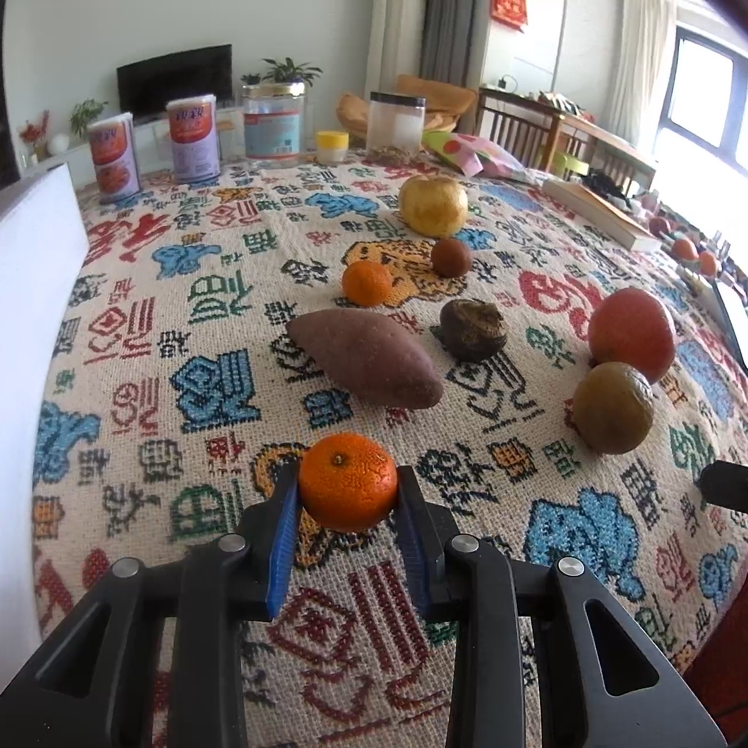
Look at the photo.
How broad is the orange at 347,477?
3 centimetres
the depth at the yellow pear-like fruit at 434,202?
27 centimetres
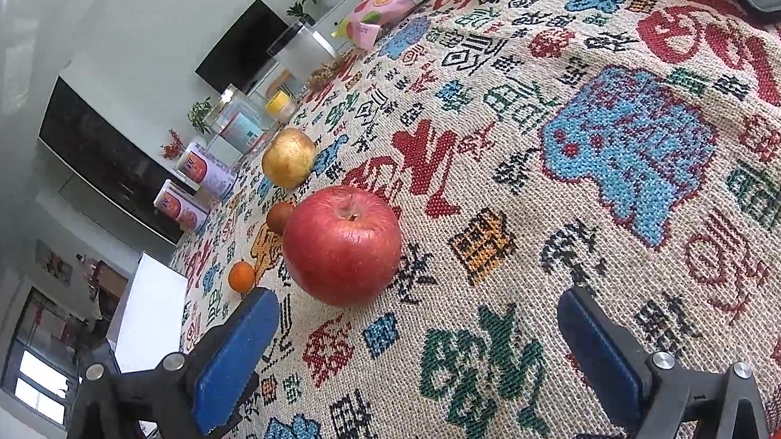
How broad is the red apple at 340,238?
6 centimetres
the depth at the snack bag at 391,2?
46 centimetres
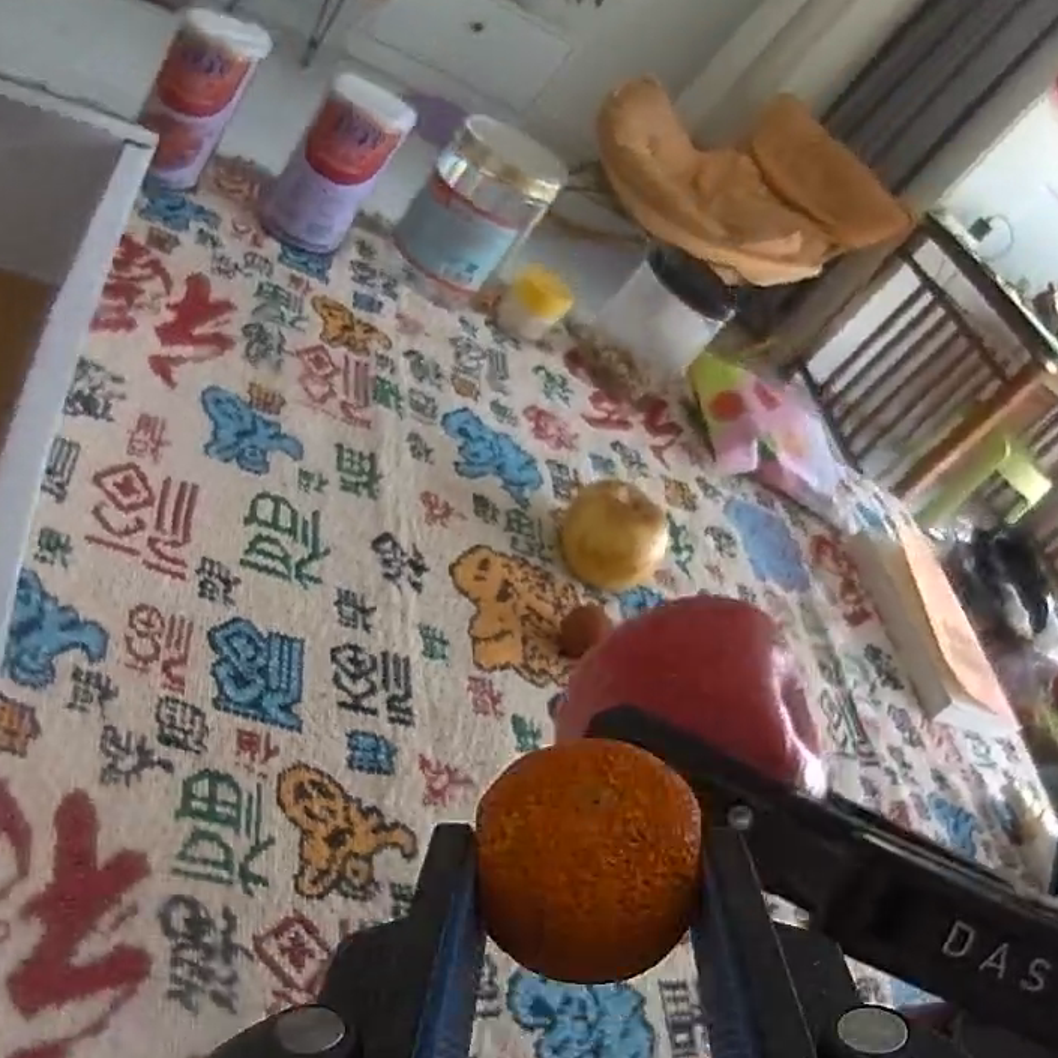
How broad is the brown round fruit at 589,838?
3 centimetres
the depth at the brown round fruit at 589,838?
11 centimetres
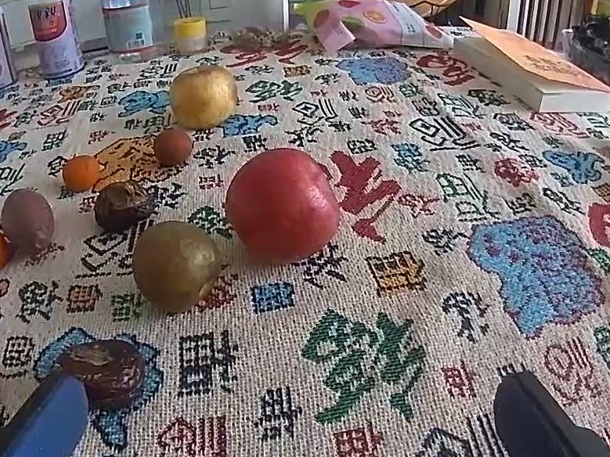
How broad is the green-brown round fruit at 178,260?
5 centimetres
the depth at the dark wrinkled fruit at 108,367?
21 centimetres
